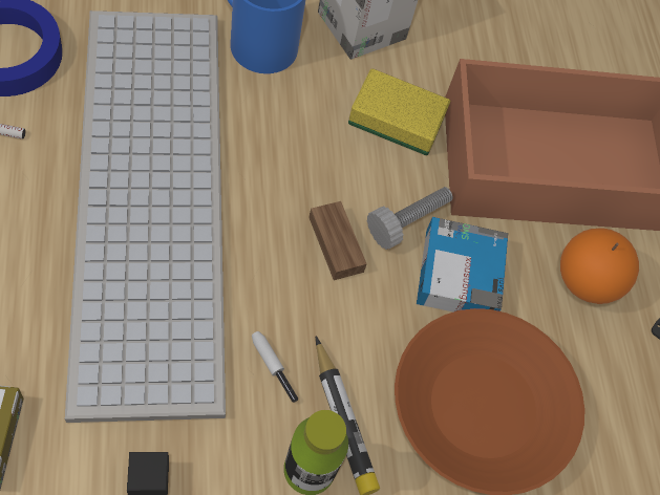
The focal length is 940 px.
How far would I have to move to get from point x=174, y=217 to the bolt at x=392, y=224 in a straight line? 7.9 inches
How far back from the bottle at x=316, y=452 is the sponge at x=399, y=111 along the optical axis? 9.6 inches
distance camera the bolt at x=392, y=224 34.1 inches
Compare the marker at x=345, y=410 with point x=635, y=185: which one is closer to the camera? The marker at x=345, y=410
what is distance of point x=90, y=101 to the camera 36.0 inches
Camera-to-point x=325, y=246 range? 34.2 inches
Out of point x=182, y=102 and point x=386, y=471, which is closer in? Point x=386, y=471
